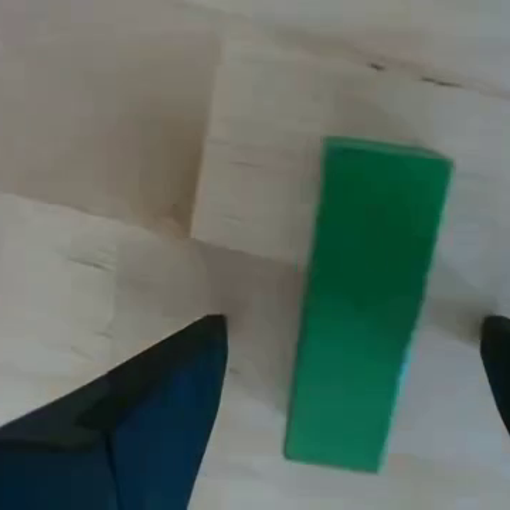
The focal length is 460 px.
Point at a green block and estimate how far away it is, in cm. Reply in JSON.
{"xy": [366, 296], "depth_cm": 8.9}
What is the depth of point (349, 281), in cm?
8.9
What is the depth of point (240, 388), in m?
0.12
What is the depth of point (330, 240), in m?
0.09
